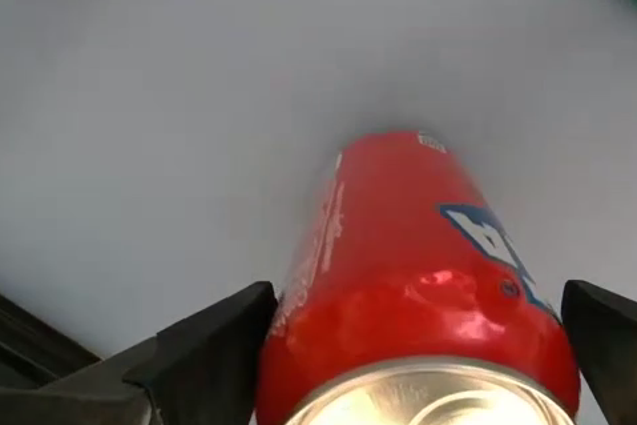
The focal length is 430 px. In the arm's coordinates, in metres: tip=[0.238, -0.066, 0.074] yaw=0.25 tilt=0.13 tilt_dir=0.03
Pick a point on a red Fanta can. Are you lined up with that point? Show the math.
Red Fanta can: pixel (415, 291)
Where the gripper would land: (420, 303)
Error right in the picture ≈ -0.007 m
Error up in the picture ≈ 0.021 m
Picture right, in the arm's axes = (cos(yaw), sin(yaw)) = (cos(0.25), sin(0.25)) = (0.969, 0.247)
Picture up, in the arm's axes = (-sin(yaw), cos(yaw)) = (-0.247, 0.969)
Move = error right × picture right + error up × picture up = -0.007 × (0.969, 0.247) + 0.021 × (-0.247, 0.969) = (-0.012, 0.019) m
New position = tip + move = (0.238, -0.066) + (-0.012, 0.019) = (0.226, -0.047) m
Length of the move = √((-0.012)² + 0.019²) = 0.022 m
Lined up (within 0.02 m)? 0.022 ≥ 0.02, so no
